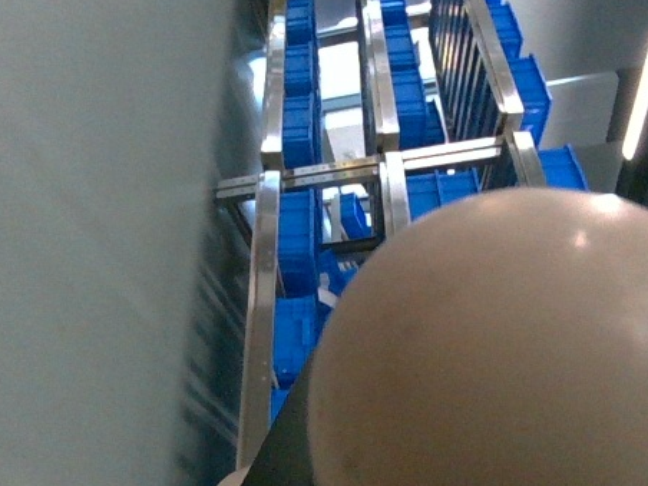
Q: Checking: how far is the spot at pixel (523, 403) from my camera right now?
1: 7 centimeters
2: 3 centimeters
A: 1: 7 centimeters
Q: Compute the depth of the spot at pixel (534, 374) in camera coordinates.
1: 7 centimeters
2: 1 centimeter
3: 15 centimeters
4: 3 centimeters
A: 1: 7 centimeters
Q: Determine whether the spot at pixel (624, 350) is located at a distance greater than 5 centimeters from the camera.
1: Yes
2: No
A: 1: Yes
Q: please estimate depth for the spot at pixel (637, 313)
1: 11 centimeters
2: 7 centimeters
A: 2: 7 centimeters
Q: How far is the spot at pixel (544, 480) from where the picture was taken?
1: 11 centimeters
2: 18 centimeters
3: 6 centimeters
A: 3: 6 centimeters
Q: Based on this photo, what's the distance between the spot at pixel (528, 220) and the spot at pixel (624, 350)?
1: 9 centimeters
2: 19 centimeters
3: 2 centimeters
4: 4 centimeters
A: 3: 2 centimeters
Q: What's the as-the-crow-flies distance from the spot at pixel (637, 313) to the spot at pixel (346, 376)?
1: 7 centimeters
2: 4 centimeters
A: 2: 4 centimeters
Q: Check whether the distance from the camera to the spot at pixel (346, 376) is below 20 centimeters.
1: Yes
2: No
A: 1: Yes
